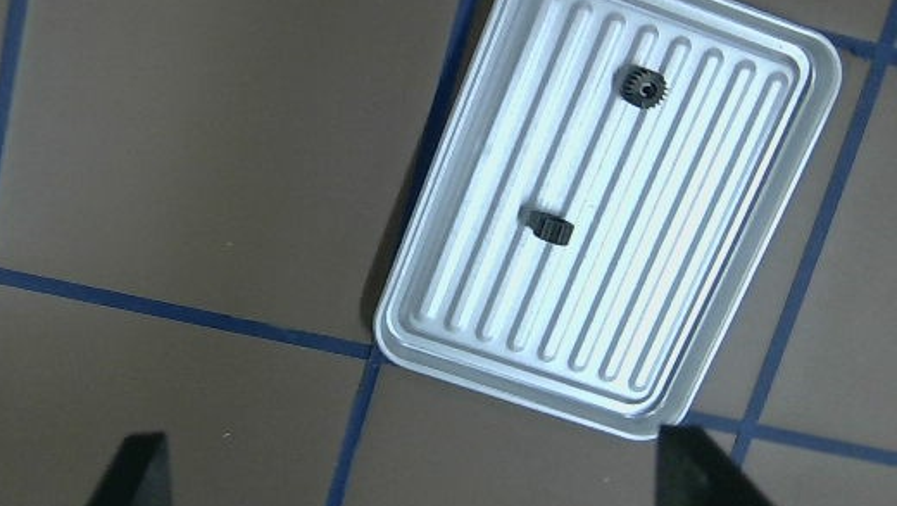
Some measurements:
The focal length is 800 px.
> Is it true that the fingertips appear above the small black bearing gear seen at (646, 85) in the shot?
No
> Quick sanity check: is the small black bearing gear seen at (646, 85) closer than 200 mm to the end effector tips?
No
